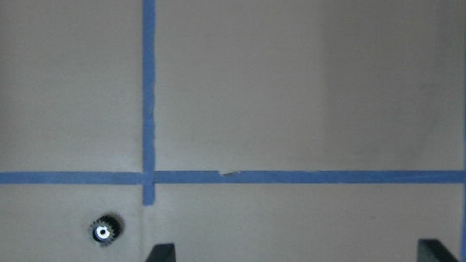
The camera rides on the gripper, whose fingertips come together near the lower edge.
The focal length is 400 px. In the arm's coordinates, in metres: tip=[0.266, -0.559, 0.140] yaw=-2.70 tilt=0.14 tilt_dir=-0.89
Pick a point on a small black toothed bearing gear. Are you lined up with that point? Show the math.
Small black toothed bearing gear: at (106, 229)
Going straight down, the gripper lands at: (287, 187)
Error right in the image ~ -0.139 m
Error up in the image ~ -0.030 m
Image right, in the arm's axes = (cos(yaw), sin(yaw)) = (cos(-2.70), sin(-2.70)) = (-0.904, -0.427)
Image up, in the arm's axes = (-sin(yaw), cos(yaw)) = (0.427, -0.904)
Move = error right * image right + error up * image up = -0.139 * (-0.904, -0.427) + (-0.030) * (0.427, -0.904) = (0.113, 0.086) m
Target = tip + move = (0.266, -0.559) + (0.113, 0.086) = (0.379, -0.473) m
Distance to move = sqrt(0.113**2 + 0.086**2) = 0.142 m
Lined up (within 0.02 m)? 0.142 >= 0.02, so no
